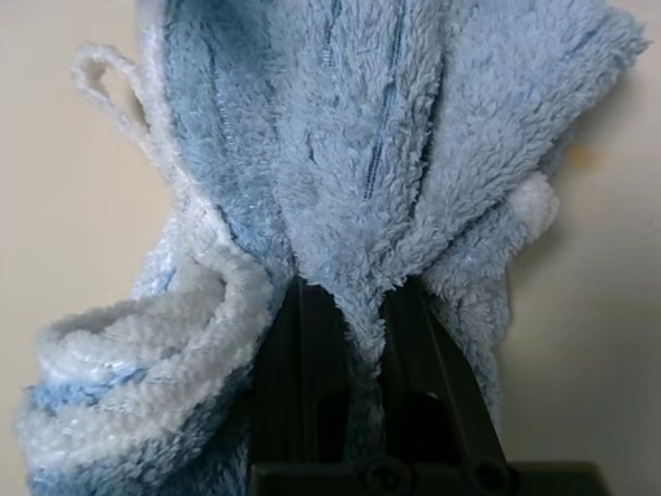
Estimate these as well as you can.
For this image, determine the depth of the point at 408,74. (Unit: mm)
Around 111 millimetres

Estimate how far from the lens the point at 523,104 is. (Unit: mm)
Around 111 millimetres

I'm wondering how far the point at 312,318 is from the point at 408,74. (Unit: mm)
Around 57 millimetres

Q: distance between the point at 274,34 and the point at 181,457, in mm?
Around 93 millimetres

